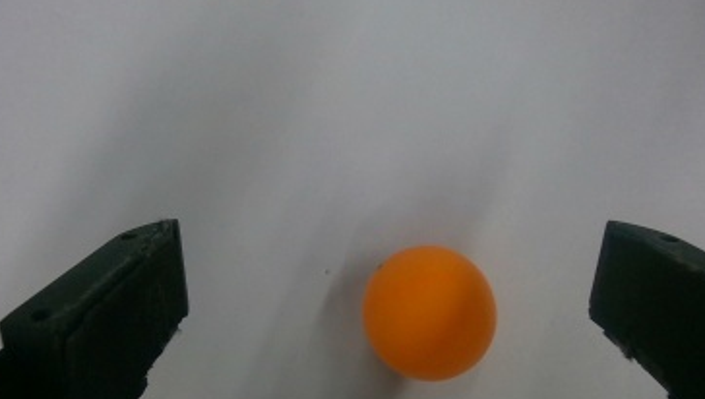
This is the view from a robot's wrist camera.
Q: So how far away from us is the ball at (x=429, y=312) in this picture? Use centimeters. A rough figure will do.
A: The ball at (x=429, y=312) has a depth from the camera of 12 centimeters.
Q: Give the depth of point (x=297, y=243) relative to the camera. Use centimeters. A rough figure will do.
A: Point (x=297, y=243) sits 16 centimeters from the camera.
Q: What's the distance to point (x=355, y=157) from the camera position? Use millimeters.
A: From the lens, point (x=355, y=157) is about 163 millimeters away.
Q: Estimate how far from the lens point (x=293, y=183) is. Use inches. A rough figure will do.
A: Point (x=293, y=183) is at a depth of 6 inches.
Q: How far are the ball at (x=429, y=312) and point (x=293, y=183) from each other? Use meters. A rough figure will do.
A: The estimated distance from point (x=293, y=183) to the ball at (x=429, y=312) is 0.07 meters.
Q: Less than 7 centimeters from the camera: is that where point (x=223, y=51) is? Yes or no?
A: No.
